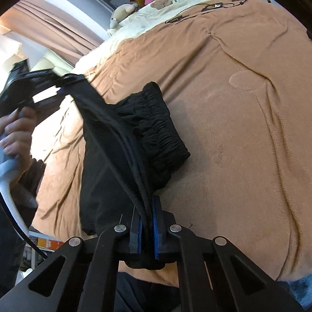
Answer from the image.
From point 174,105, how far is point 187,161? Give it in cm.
They're about 11.1 centimeters apart.
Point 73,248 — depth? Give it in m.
0.056 meters from the camera.
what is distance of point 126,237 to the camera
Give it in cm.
It's roughly 7.4 centimeters from the lens.
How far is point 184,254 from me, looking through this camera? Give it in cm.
About 5.8 centimeters from the camera.
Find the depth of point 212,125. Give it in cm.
18.8 centimeters or so.
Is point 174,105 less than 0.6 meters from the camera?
Yep.
